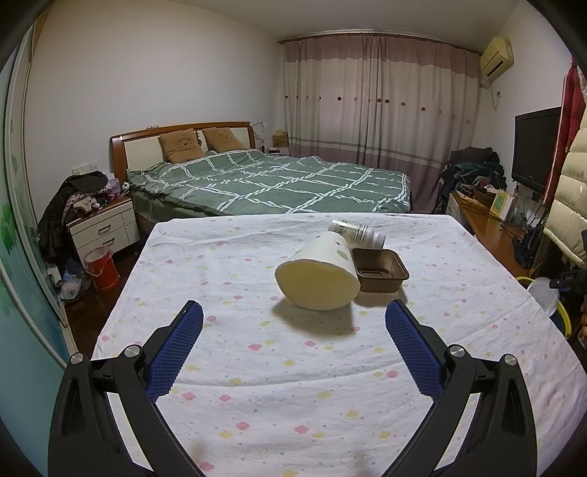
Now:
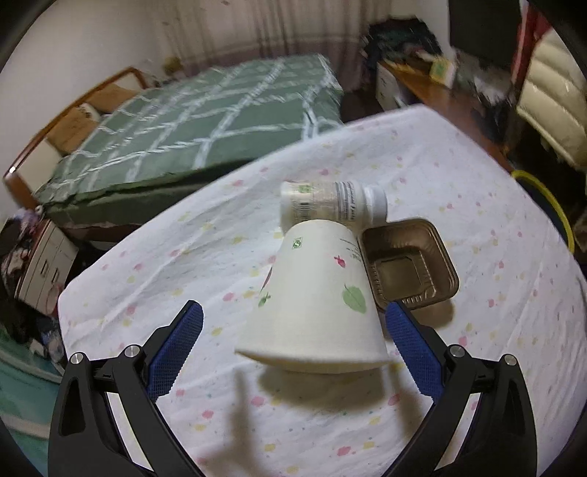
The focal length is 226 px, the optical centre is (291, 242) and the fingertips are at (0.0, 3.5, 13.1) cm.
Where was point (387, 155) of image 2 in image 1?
[404, 233]
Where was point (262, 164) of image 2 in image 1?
[326, 214]
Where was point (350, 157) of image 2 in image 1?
[379, 227]
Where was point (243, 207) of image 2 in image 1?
[309, 228]
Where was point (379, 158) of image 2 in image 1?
[397, 233]
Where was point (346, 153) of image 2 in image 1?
[377, 225]
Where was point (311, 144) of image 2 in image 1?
[358, 214]
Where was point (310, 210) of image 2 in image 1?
[343, 230]
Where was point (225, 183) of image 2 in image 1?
[303, 214]
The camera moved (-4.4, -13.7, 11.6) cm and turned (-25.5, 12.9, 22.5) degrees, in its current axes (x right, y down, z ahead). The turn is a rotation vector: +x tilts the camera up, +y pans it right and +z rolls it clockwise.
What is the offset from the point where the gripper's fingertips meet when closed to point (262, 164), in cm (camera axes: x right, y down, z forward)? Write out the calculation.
In image 1: (326, 214)
Lens distortion: small
Without the rotation = (326, 214) rotated by (25.5, -12.9, -22.5) degrees = (239, 97)
Parallax in y = 97 - 164 = -67 px
Pixels from centre = 97 - 242 = -145 px
Depth = (focal length × move down - pixels from centre × move ahead) / parallax = (226 × (-13.7) - (-145) × 11.6) / (-67) = (-3096.2 - (-1682)) / (-67) = -1414.2 / (-67) = 21.1 cm
Right of the camera ≈ -2.8 cm
Down from the camera ≈ -7.6 cm
Offset = (right, down, depth) - fingertips = (-2.8, -7.6, 21.1) - (0.0, 3.5, 13.1) = (-2.8, -11.1, 8.0) cm
Would closing now pinch that exact spot? no
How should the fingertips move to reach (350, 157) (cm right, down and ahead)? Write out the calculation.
In image 1: (379, 227)
Lens distortion: small
Without the rotation = (379, 227) rotated by (25.5, -12.9, -22.5) degrees = (300, 94)
Parallax in y = 94 - 157 = -63 px
Pixels from centre = 94 - 242 = -148 px
Depth = (focal length × move down - pixels from centre × move ahead) / parallax = (226 × (-13.7) - (-148) × 11.6) / (-63) = (-3096.2 - (-1716.8)) / (-63) = -1379.4 / (-63) = 21.9 cm
Right of the camera ≈ 6.2 cm
Down from the camera ≈ -8.8 cm
Offset = (right, down, depth) - fingertips = (6.2, -8.8, 21.9) - (0.0, 3.5, 13.1) = (6.2, -12.3, 8.8) cm
Would closing now pinch that exact spot? no
